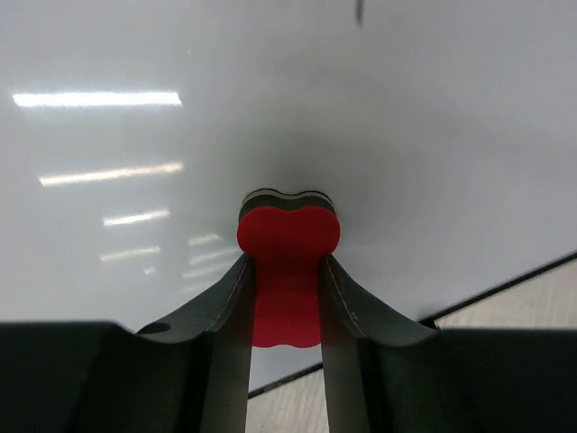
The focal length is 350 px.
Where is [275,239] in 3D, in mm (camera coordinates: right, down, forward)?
(-5, 7, 137)

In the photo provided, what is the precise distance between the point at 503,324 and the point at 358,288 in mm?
156

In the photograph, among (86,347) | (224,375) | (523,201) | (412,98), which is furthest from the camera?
(523,201)

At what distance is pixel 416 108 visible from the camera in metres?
0.148

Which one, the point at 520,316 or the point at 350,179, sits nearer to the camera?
the point at 350,179

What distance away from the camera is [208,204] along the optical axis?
154mm

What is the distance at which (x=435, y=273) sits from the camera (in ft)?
0.642

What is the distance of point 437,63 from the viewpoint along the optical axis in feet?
0.458

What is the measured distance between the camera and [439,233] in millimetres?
183

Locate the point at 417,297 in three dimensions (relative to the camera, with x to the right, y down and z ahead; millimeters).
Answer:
(74, 44, 202)

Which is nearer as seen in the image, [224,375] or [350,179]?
[224,375]

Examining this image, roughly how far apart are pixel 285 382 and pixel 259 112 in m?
0.170

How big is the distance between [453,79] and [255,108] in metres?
0.082

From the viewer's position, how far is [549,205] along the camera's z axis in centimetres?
18.7

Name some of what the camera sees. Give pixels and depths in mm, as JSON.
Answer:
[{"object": "red bone-shaped eraser", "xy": [287, 271], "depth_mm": 143}]

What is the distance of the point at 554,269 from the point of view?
0.205 m

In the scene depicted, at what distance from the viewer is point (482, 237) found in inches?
7.45
